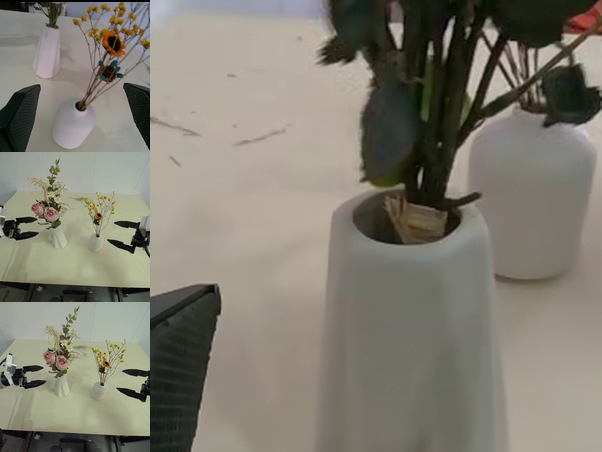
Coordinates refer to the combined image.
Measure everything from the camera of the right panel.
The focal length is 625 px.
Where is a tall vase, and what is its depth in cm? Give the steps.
Location: (408, 394)
Edge pixels: (321, 392), (505, 402)
Apparent size = sqrt((505 - 321)**2 + (402 - 392)**2) = 184 px
Real size ~ 5.7 cm
Depth = focal length * real size / apparent size = 625 * 5.7 / 184 = 19.4 cm
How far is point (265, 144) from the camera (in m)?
0.554
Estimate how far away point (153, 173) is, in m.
0.515
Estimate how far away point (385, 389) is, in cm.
17.9
